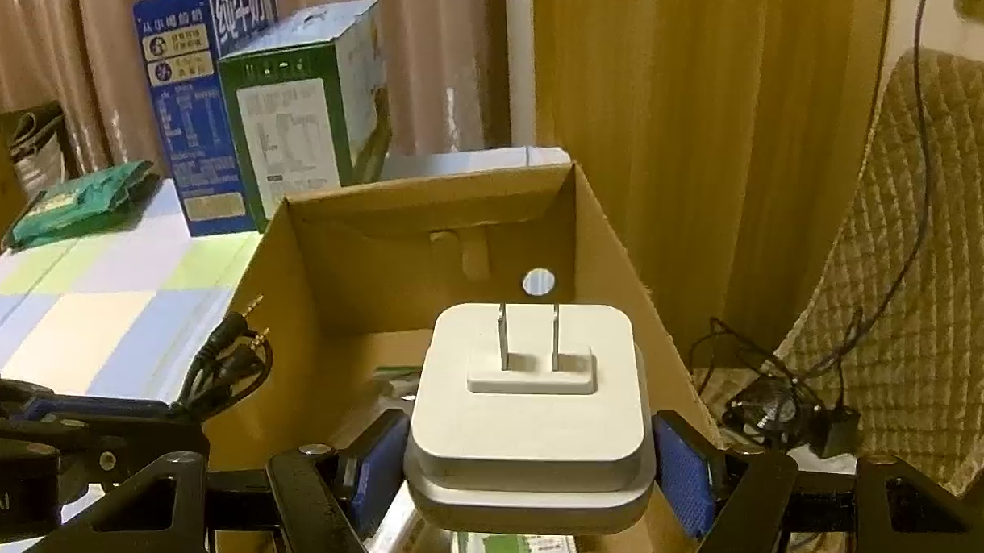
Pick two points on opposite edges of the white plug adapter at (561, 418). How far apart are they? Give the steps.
Real size ≈ 4.9 cm
Edge pixels: (410, 418), (651, 418)
Size in the image = 651 - 410 = 241 px
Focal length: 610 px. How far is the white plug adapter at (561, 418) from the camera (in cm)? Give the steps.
Distance from the camera = focal length * real size / size in the image = 610 * 4.9 / 241 = 12.4 cm
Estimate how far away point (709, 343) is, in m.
0.91
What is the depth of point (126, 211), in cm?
65.0
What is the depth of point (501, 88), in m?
1.51
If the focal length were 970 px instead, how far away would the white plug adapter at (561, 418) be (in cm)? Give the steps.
Distance from the camera = focal length * real size / size in the image = 970 * 4.9 / 241 = 19.7 cm
